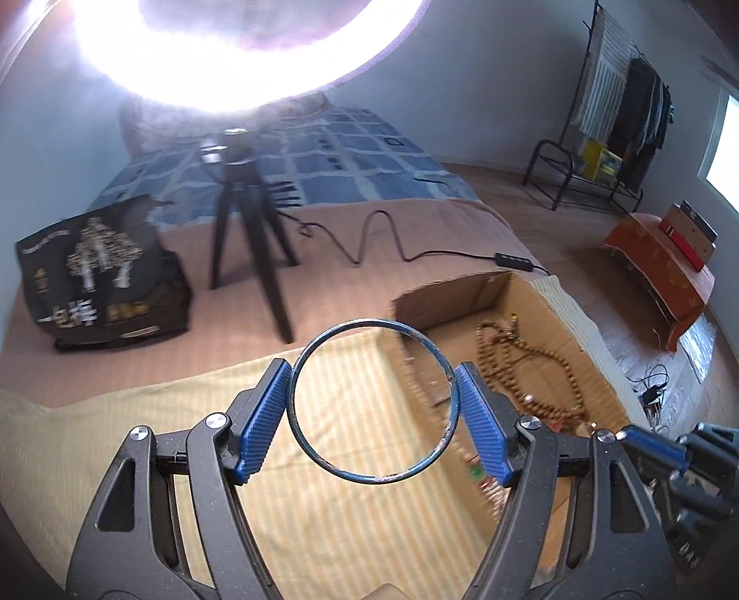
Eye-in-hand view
**I want to know how far the spot at pixel (415,67) is from the camera.
A. 75 cm B. 117 cm**
B

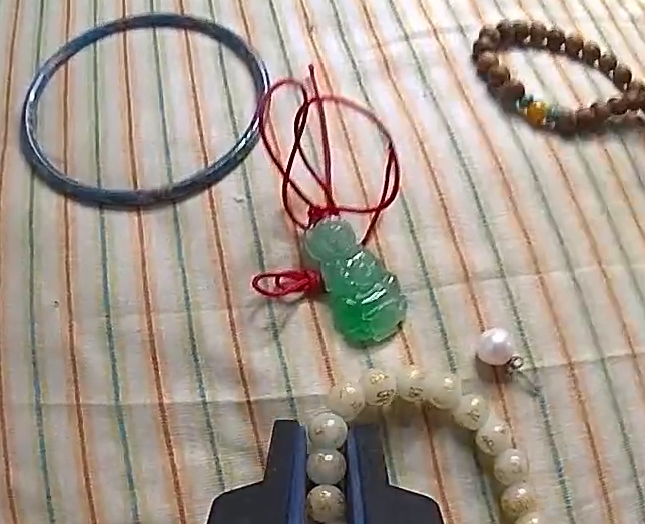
**I want to know how far the spot at pixel (405,153) is from the camera.
A. 16 cm B. 35 cm C. 75 cm**
A

